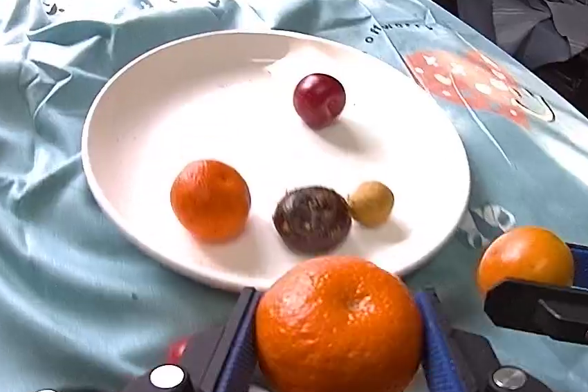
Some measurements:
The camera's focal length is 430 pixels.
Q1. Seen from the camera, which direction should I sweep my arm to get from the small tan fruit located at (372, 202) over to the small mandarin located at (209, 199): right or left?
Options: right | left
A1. left

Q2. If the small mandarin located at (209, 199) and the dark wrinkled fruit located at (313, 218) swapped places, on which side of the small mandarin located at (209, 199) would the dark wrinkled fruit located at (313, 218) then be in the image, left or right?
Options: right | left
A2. left

